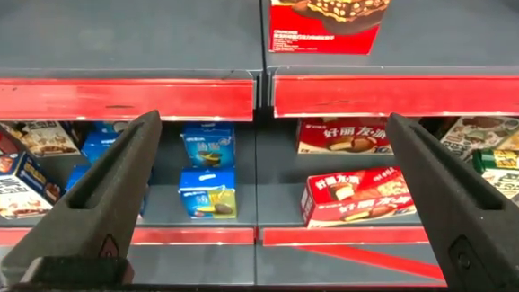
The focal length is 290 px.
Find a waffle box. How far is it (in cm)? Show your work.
Position in the image: (329, 1)
Endpoints: (269, 11), (384, 11)
Size in pixels = 384 - 269 = 115 px
Real size ≈ 9.3 cm
Depth = focal length · real size / size in pixels = 290 · 9.3 / 115 = 23.5 cm
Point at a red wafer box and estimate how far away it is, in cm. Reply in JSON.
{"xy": [348, 197], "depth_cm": 50.8}
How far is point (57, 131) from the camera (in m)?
0.615
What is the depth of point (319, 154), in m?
0.677
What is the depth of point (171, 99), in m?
0.272
